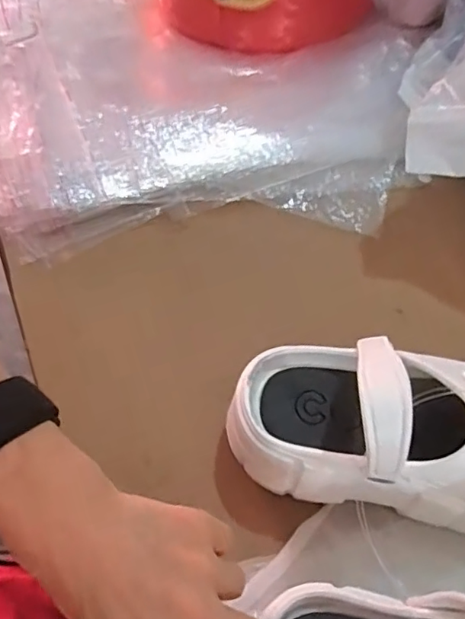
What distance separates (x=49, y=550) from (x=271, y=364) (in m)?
0.191

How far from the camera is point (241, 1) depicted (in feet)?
1.994

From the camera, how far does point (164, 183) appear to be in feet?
1.673

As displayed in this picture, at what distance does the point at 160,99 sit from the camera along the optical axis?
1.785 ft

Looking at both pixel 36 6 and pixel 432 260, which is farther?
pixel 36 6

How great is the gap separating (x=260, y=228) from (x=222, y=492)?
0.249m

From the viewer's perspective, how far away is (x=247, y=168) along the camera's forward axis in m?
0.528

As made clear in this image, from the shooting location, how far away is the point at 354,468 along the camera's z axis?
323mm

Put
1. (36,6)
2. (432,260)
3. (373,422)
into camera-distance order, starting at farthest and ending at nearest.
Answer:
(36,6), (432,260), (373,422)

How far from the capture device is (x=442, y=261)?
515 millimetres

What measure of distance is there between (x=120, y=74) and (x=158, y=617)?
501 millimetres

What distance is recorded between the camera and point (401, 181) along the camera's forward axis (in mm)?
562

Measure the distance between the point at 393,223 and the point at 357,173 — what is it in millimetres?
60

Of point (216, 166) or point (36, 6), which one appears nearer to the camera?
point (216, 166)

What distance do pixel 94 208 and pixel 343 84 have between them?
0.897 ft

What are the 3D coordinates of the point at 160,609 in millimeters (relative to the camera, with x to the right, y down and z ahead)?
(-31, 130, 221)

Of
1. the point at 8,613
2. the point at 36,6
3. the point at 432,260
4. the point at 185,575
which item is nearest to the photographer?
the point at 185,575

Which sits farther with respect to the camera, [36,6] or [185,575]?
[36,6]

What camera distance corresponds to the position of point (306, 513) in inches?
14.68

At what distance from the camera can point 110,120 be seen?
505 millimetres

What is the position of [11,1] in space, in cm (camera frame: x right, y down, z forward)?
(-23.1, -31.4, 61.6)

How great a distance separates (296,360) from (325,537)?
0.120m

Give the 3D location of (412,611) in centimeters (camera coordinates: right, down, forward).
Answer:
(9.3, 15.8, 27.3)
